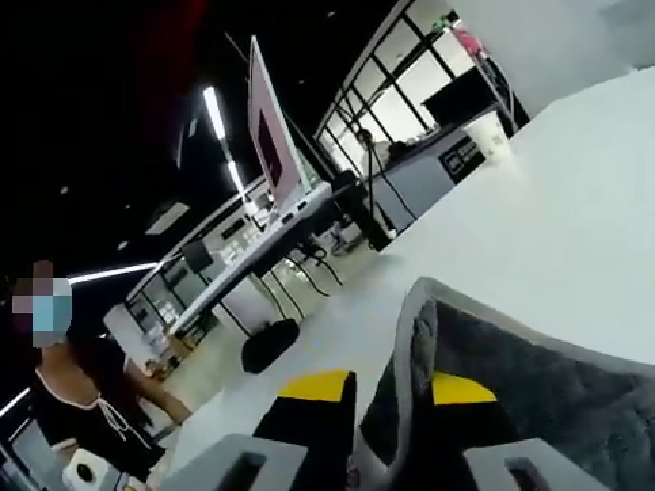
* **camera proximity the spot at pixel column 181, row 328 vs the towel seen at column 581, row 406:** towel seen at column 581, row 406
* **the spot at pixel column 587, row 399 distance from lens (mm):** 62
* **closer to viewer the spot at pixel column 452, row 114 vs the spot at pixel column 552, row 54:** spot at pixel column 552, row 54
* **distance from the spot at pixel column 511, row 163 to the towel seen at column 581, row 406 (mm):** 417
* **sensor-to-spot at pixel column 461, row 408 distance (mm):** 72
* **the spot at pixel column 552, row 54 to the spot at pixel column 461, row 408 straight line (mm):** 2425
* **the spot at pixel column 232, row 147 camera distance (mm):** 4437
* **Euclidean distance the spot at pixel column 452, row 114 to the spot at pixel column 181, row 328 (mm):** 3442
